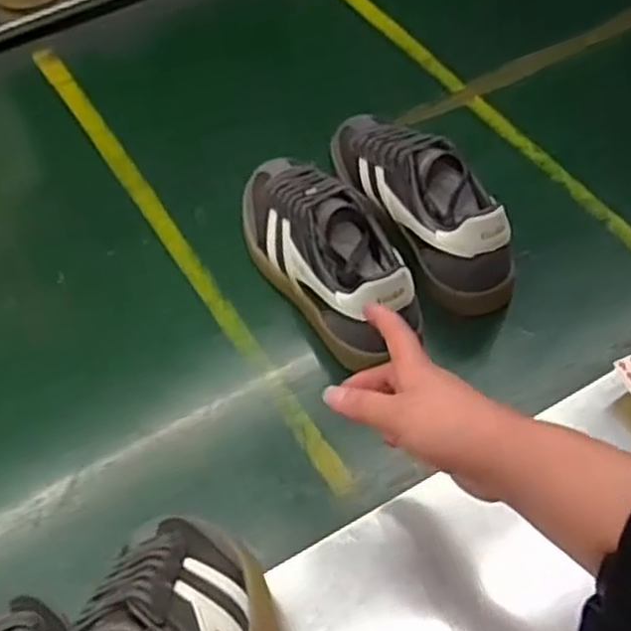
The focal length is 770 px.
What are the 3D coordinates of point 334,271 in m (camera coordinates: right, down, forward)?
(0.016, -0.032, 0.630)

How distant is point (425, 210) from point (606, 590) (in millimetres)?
392

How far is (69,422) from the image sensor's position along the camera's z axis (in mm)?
697

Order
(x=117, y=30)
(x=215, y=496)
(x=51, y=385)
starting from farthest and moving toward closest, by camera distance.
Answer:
(x=117, y=30) → (x=51, y=385) → (x=215, y=496)

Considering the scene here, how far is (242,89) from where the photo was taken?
1.056 m

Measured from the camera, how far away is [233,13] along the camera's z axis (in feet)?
3.399

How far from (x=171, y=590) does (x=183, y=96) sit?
783mm

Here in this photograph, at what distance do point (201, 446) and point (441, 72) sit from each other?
50.6 centimetres

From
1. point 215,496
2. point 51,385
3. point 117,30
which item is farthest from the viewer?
point 117,30

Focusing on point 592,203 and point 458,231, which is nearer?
point 458,231

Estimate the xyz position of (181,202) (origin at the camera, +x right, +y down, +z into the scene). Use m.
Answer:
(-0.175, -0.142, 1.081)

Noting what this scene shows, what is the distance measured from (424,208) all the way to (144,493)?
0.325 m

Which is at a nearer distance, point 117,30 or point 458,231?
point 458,231

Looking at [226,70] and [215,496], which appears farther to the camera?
[226,70]

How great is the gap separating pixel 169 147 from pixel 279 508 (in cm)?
59.9

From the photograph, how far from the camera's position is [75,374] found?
0.716 metres

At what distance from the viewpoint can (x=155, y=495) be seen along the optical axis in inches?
23.88

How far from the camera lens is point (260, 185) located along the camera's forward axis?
741 millimetres

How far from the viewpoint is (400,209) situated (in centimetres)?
68.7

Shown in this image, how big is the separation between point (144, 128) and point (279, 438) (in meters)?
0.581

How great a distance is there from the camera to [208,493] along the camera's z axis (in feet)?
2.019

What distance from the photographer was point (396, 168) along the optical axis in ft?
2.229

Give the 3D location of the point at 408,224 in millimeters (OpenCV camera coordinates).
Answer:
(80, -74, 677)
